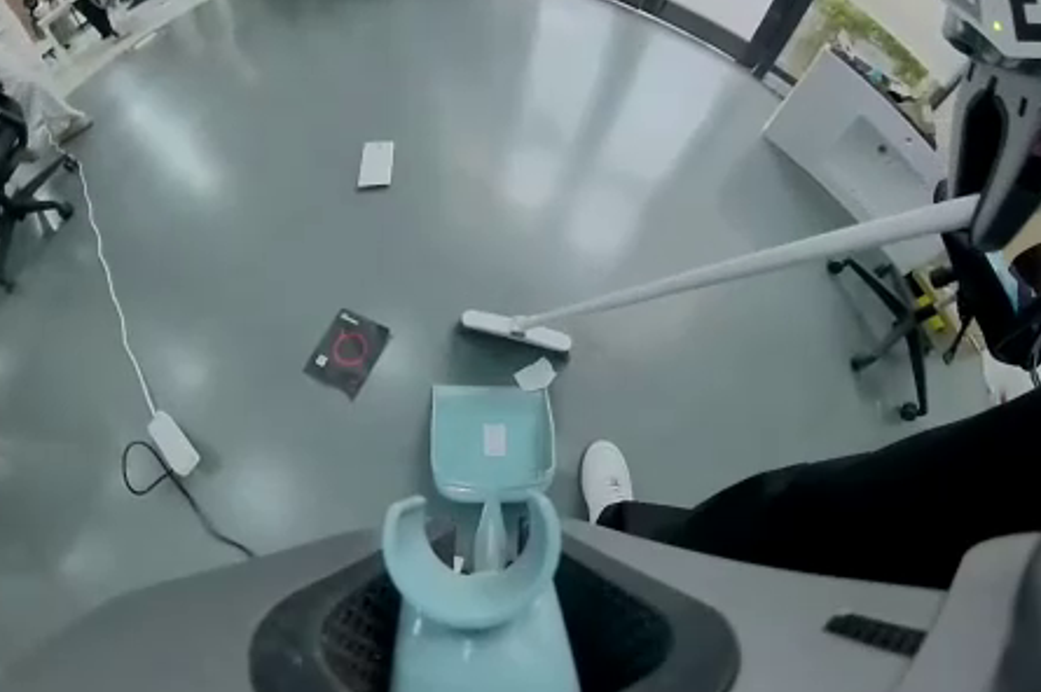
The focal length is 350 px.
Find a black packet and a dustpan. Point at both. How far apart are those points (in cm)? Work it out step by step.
Black packet: at (349, 351), depth: about 77.9 cm
Dustpan: at (494, 443), depth: about 73.1 cm
Difference across the image: about 38.3 cm
Depth difference = 77.9 - 73.1 = 4.8 cm
Total distance = sqrt(difference across the image^2 + depth difference^2) = sqrt(38.3^2 + 4.8^2) = 38.6 cm
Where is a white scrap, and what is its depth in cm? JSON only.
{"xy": [532, 375], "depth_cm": 79.3}
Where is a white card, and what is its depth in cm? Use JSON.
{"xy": [373, 169], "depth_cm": 96.2}
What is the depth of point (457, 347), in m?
0.803
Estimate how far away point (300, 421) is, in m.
0.718
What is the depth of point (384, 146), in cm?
100.0
